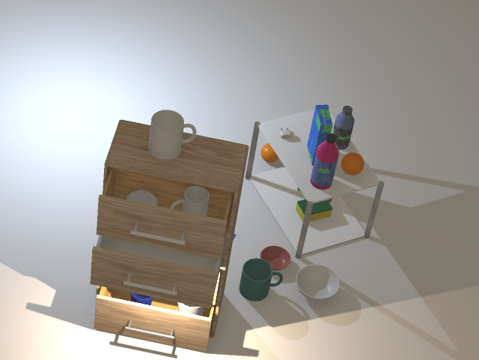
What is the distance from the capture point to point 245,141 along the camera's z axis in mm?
4598

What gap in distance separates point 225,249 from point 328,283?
497mm

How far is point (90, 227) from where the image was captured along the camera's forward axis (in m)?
4.248

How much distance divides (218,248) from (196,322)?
0.393m

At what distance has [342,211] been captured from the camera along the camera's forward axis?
14.477ft

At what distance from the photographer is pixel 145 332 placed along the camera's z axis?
3.882 metres

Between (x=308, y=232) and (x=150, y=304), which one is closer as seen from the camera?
(x=150, y=304)

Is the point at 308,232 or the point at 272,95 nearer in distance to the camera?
the point at 308,232

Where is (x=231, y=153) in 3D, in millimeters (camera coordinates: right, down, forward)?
(-21, -72, 3646)

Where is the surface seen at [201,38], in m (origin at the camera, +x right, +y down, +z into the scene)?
(-0.138, -0.515, 4.944)

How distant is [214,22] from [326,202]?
992 millimetres

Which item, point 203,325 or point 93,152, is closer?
point 203,325

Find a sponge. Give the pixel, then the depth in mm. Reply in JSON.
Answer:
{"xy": [317, 210], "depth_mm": 4349}

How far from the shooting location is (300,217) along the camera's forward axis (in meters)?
4.369

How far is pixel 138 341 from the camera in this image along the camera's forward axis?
13.005 feet

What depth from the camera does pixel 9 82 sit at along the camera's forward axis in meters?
4.665

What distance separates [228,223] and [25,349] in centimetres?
72.6

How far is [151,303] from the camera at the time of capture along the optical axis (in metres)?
4.054
